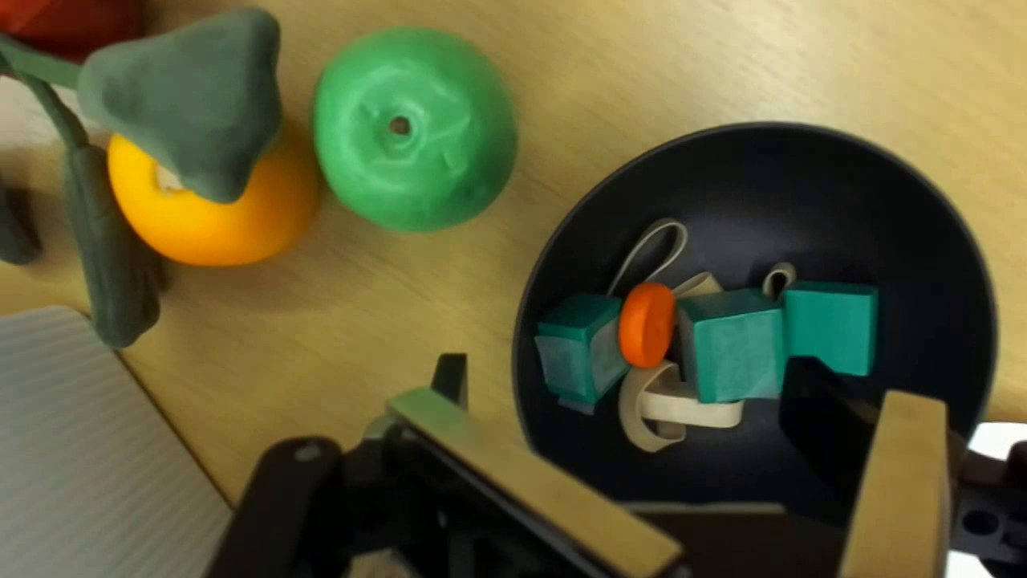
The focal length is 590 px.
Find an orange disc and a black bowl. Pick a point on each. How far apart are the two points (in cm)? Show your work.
Orange disc: at (647, 326), depth ≈ 24.5 cm
Black bowl: at (795, 185), depth ≈ 24.1 cm
Offset in the image plane ≈ 8.3 cm
Depth offset = 24.5 − 24.1 = 0.4 cm
Straight-line distance = √(offset in the image plane² + depth offset²) = √(8.3² + 0.4²) = 8.3 cm
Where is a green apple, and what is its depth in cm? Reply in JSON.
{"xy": [416, 128], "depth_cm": 19.7}
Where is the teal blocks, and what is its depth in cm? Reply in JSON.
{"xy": [831, 326], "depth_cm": 24.3}
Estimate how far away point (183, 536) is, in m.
0.271
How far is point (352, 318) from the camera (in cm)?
28.5
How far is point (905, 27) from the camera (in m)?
0.246
